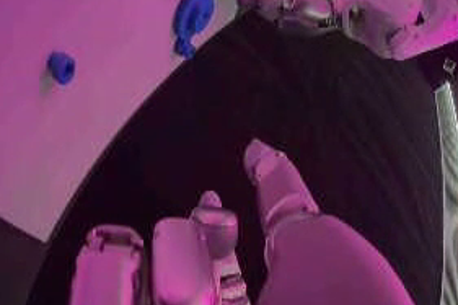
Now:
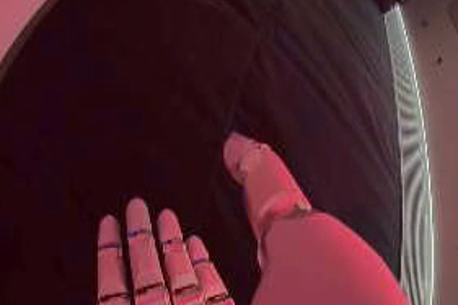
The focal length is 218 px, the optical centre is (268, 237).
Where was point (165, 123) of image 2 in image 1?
[226, 189]
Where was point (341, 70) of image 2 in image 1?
[389, 153]
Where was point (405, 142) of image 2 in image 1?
[448, 225]
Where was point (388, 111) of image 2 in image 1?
[434, 194]
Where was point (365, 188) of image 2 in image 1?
[404, 271]
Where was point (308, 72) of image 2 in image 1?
[358, 155]
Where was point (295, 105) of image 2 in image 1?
[343, 186]
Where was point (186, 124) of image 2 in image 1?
[244, 194]
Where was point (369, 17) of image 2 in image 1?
[419, 97]
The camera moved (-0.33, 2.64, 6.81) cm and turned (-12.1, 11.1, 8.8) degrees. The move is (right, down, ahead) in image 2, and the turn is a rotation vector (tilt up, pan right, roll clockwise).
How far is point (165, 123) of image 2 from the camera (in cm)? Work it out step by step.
In image 1: (226, 189)
Lens distortion: too large to triangulate
Estimated depth ~ 50.6 cm
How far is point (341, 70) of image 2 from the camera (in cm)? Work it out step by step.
In image 1: (389, 153)
Lens distortion: too large to triangulate
Estimated depth ~ 101.7 cm
